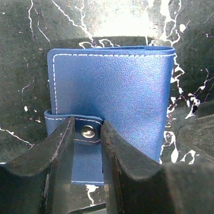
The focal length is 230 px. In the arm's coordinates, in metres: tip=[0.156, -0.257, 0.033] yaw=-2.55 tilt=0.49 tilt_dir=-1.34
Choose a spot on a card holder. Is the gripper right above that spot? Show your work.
Card holder: at (111, 89)
Going straight down, the gripper lands at: (87, 125)
Gap right in the image ~ 0.015 m
Gap up in the image ~ 0.025 m
Image right, in the arm's axes = (cos(yaw), sin(yaw)) = (cos(-2.55), sin(-2.55)) = (-0.830, -0.558)
Image up, in the arm's axes = (-sin(yaw), cos(yaw)) = (0.558, -0.830)
Move = gap right * image right + gap up * image up = 0.015 * (-0.830, -0.558) + 0.025 * (0.558, -0.830) = (0.002, -0.029) m
Goal = tip + move = (0.156, -0.257) + (0.002, -0.029) = (0.158, -0.286) m
Distance to move = sqrt(0.002**2 + (-0.029)**2) = 0.029 m
Lined up (within 0.02 m)? 0.029 >= 0.02, so no
